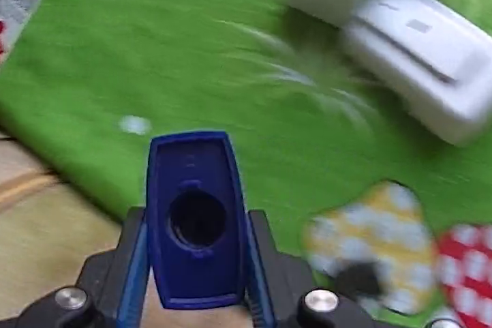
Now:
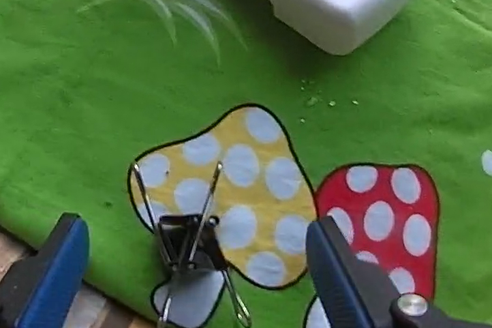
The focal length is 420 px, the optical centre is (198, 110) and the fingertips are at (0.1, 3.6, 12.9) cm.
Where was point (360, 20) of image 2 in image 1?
[471, 120]
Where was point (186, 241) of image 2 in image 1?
[345, 280]
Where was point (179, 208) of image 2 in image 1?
[343, 258]
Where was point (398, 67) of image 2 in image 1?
out of view
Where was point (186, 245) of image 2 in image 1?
[345, 283]
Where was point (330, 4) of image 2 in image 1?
[451, 108]
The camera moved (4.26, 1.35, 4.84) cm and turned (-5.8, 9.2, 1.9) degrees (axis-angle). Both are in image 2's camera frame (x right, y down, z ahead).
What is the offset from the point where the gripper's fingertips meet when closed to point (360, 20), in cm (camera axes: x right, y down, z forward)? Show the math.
Same point in image 1: (471, 120)
Lens distortion: too large to triangulate
Estimated depth ≈ 12.7 cm
Right of the camera ≈ 5.2 cm
Down from the camera ≈ -2.9 cm
Offset = (right, down, depth) - fingertips = (5.2, -2.9, 12.7) - (0.1, 3.6, 12.9) = (5.1, -6.5, -0.2) cm
Between the fingers? no
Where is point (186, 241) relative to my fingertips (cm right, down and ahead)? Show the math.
Same point in image 1: (345, 280)
Lens distortion: too large to triangulate
Estimated depth ≈ 12.1 cm
Right of the camera = (x - centre x) · depth / focal length = (186 - 198) · 12.1 / 420 = -0.3 cm
Down from the camera = (y - centre y) · depth / focal length = (241 - 110) · 12.1 / 420 = 3.8 cm
Offset = (right, down, depth) - fingertips = (-0.3, 3.8, 12.1) - (0.1, 3.6, 12.9) = (-0.4, 0.2, -0.8) cm
Between the fingers? yes
